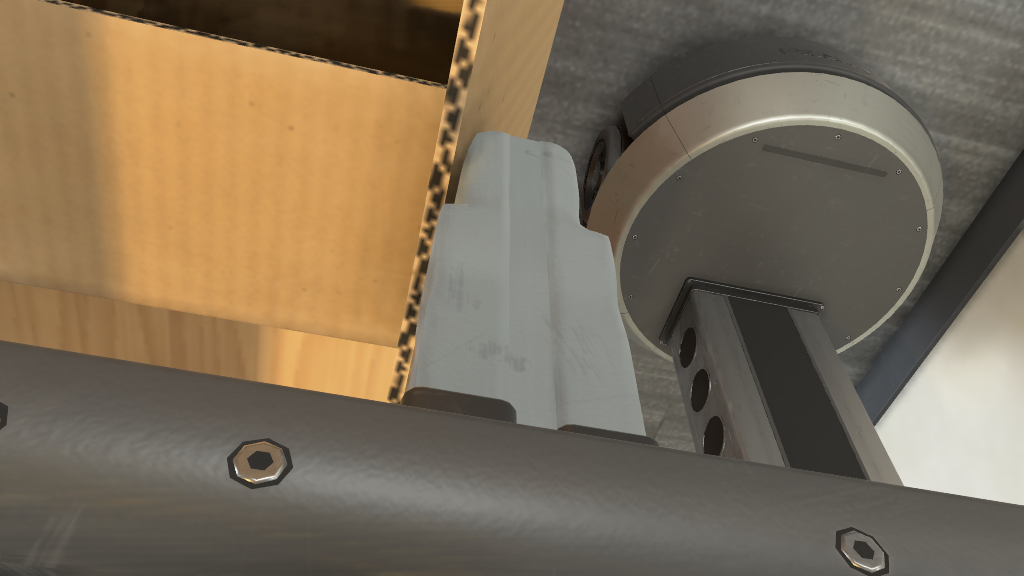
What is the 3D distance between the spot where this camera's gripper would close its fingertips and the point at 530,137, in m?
1.198

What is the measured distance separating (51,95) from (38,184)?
0.035m

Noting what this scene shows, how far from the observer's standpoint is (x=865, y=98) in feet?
3.479

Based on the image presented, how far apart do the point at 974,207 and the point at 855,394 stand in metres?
0.587

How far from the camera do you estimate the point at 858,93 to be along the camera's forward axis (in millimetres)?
1060

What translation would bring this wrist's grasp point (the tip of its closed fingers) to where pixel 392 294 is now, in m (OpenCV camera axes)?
(-0.044, 0.023, 0.131)

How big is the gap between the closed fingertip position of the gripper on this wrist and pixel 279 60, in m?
0.114

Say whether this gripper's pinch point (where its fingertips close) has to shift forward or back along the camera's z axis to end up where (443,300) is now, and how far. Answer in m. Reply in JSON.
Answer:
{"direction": "back", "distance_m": 0.051}

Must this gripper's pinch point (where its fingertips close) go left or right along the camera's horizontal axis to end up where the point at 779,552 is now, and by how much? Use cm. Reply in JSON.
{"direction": "right", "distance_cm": 2.2}

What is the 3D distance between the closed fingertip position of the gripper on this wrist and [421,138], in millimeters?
102

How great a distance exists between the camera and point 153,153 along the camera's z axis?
24.7cm

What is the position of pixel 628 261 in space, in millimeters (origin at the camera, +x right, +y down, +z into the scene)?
(177, -40, 1171)

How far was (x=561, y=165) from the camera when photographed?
0.453 ft

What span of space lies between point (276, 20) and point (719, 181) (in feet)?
2.867

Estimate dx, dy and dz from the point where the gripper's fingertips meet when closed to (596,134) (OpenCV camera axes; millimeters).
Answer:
(145, -243, 1170)

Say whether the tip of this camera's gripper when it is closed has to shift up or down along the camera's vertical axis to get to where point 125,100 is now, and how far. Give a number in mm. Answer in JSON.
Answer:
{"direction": "up", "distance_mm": 37}

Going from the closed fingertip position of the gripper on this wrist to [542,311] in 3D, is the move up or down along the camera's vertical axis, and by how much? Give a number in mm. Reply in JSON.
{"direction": "down", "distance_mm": 24}

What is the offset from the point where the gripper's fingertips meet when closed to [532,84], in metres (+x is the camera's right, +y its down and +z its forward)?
(0.005, -0.033, 0.052)

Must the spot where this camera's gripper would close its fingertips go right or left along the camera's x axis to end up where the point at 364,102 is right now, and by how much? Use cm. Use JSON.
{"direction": "left", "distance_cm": 4.6}

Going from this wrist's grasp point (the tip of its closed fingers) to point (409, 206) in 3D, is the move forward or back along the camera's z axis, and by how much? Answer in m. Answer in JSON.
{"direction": "forward", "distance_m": 0.109}
